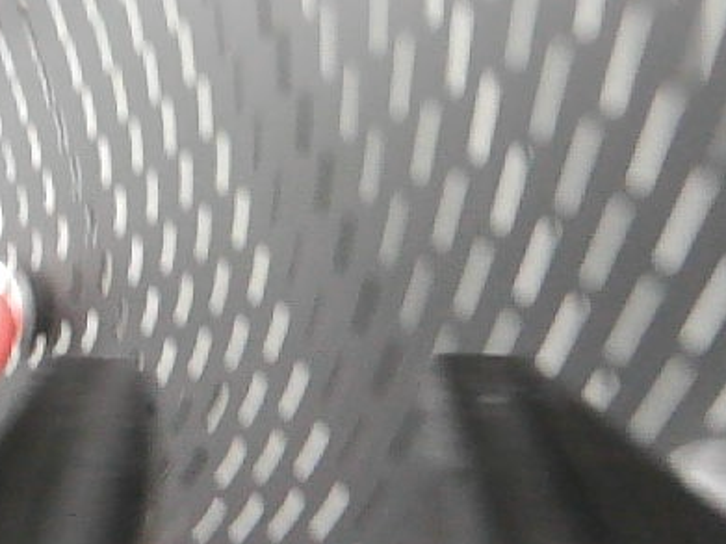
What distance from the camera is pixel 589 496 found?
8.4 centimetres

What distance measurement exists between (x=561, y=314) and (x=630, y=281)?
0.016 meters

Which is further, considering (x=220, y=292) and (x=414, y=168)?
(x=220, y=292)

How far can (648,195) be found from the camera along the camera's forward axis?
0.176 m

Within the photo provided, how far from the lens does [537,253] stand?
0.191 m

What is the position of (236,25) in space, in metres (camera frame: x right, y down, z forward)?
(-0.032, -0.062, 0.227)

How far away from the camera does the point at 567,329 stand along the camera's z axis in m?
0.191

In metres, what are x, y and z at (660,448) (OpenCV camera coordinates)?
(0.055, 0.032, 0.183)

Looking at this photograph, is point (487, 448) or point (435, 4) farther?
point (435, 4)

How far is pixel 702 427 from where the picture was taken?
178 mm

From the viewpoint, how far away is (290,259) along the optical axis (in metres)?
0.229

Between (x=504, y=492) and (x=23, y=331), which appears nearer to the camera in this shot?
(x=504, y=492)

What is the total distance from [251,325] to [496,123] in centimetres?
8.9

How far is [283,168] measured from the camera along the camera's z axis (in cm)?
22.6

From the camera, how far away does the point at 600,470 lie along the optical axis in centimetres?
8.7

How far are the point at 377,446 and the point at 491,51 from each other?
0.097 metres

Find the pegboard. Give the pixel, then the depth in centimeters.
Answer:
(433, 130), 19.9 centimeters

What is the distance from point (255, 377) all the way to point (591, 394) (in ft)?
0.303
